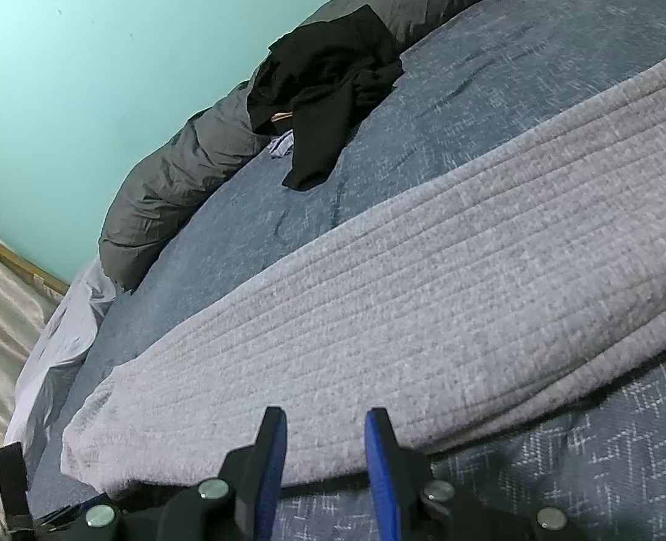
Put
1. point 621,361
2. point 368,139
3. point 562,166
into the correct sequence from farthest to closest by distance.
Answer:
point 368,139, point 562,166, point 621,361

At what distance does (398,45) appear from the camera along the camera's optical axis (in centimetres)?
63.6

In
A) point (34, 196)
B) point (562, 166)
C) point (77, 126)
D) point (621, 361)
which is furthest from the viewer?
point (34, 196)

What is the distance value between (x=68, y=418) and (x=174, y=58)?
111.7 cm

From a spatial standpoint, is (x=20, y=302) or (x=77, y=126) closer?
(x=77, y=126)

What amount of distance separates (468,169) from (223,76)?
106.5 cm

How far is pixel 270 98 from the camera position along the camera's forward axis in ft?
2.331

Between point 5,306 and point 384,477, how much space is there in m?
2.192

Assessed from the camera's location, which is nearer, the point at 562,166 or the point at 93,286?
the point at 562,166

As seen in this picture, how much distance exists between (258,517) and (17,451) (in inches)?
10.37

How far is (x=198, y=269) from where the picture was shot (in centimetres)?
62.0

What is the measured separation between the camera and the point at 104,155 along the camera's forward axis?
124.0 centimetres

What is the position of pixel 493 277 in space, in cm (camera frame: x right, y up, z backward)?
(7.8, -0.2, -17.1)

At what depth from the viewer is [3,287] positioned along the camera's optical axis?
144.3 centimetres

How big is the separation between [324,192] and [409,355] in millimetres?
299

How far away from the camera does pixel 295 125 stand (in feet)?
2.104

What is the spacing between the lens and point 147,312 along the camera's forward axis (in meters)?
0.729

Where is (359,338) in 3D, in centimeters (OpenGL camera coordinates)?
(1.5, -3.7, -20.2)

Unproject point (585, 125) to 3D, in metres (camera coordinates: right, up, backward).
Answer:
(0.152, 0.095, -0.180)

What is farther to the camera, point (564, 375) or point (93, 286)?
point (93, 286)

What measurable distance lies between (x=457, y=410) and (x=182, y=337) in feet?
0.964

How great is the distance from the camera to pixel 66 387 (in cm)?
94.4

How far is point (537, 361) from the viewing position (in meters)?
0.128
